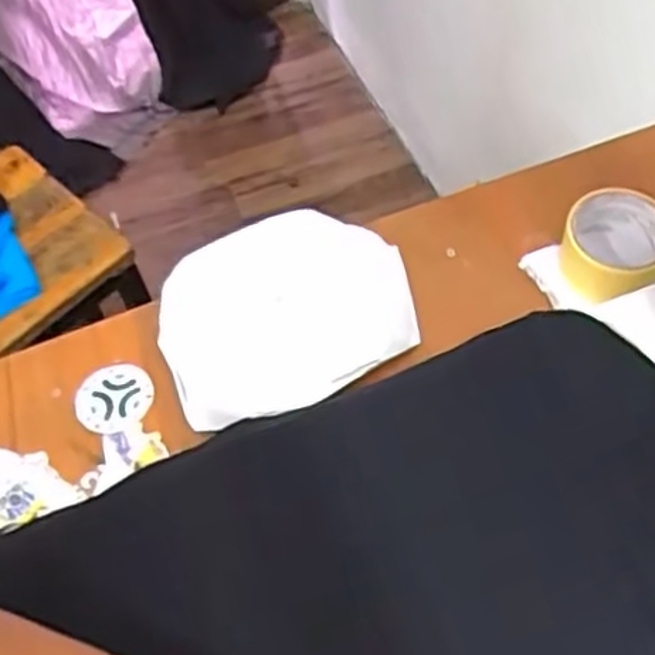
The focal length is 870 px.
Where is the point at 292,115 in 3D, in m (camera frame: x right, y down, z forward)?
(-0.082, -0.502, 2.048)

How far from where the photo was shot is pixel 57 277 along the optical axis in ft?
3.597

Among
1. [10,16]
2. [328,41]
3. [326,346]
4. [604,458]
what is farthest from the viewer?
[328,41]

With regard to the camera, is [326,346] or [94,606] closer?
[94,606]

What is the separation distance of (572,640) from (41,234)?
0.851 m

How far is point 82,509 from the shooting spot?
556 millimetres

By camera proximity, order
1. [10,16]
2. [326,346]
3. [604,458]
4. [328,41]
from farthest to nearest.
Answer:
[328,41], [10,16], [326,346], [604,458]

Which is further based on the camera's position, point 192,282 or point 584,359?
point 192,282

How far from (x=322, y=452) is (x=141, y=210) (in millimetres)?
1409

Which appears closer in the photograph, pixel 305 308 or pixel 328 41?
pixel 305 308

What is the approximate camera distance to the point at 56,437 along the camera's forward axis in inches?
27.19

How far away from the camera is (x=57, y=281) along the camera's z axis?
1098 mm

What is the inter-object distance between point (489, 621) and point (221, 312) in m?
0.325

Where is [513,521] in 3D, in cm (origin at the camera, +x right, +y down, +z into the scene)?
(10.8, 11.2, 50.5)

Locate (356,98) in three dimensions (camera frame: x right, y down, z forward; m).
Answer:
(0.070, -0.549, 2.062)

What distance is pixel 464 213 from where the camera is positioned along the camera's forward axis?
765 mm

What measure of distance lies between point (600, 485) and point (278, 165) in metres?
1.520

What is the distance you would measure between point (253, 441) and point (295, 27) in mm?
1844

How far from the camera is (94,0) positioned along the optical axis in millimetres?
1881

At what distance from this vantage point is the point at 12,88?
1.931 m

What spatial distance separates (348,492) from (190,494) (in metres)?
0.096

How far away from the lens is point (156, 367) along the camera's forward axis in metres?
0.706

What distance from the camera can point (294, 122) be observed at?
203.2 centimetres
